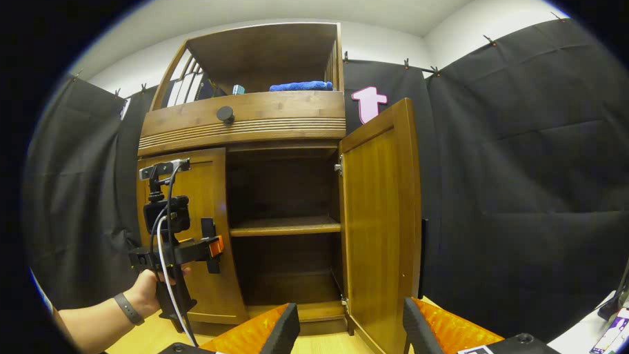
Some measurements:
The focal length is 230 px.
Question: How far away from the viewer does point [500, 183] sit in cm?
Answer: About 74.9 cm

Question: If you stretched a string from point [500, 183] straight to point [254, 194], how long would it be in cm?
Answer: About 109.0 cm

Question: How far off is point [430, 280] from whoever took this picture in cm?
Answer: About 99.7 cm

